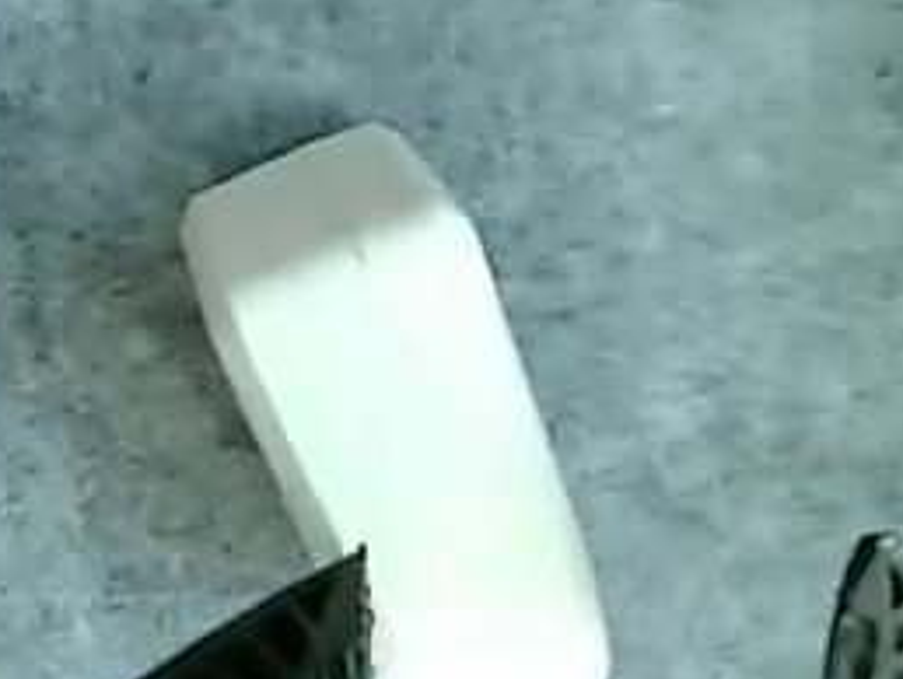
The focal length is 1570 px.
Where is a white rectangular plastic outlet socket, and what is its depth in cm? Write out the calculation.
Location: (383, 421)
Edge pixels: (284, 503), (532, 397)
Span in pixels = sqrt((532 - 284)^2 + (503 - 397)^2) = 270 px
Physical span ≈ 2.3 cm
Depth = focal length * physical span / span in pixels = 1570 * 2.3 / 270 = 13.4 cm
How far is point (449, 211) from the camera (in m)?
0.12
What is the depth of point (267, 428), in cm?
12.8
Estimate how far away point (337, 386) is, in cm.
12.2
